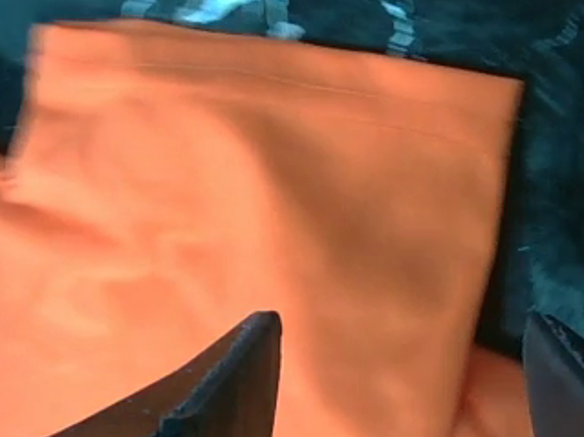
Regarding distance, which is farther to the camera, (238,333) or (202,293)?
(202,293)

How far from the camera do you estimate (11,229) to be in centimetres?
25.7

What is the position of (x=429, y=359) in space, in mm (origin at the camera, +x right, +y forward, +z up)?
(32, 162, -33)

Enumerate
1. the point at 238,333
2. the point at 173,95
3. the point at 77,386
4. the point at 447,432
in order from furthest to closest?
the point at 77,386
the point at 173,95
the point at 447,432
the point at 238,333

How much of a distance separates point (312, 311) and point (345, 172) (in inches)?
1.36

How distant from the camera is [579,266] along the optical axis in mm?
156

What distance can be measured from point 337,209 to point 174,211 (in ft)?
0.174

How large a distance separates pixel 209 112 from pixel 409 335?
0.077m

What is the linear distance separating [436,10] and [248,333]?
8.5 cm

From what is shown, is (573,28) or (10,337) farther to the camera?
(10,337)

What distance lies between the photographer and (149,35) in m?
0.208

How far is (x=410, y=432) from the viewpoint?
16.2cm

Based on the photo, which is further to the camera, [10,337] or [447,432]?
[10,337]

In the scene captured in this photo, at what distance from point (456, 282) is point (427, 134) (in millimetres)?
35

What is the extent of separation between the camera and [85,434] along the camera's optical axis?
0.090m

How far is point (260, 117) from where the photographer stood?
0.600 feet

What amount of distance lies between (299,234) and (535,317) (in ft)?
0.203

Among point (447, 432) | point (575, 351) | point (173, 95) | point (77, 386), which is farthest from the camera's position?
point (77, 386)

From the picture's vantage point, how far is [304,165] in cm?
17.7

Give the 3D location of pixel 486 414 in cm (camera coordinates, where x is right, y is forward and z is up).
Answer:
(4.4, 15.9, -4.5)

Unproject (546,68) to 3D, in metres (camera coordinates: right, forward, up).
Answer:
(0.055, 0.149, 0.033)

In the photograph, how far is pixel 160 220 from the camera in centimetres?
21.1

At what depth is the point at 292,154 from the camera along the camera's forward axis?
178 mm
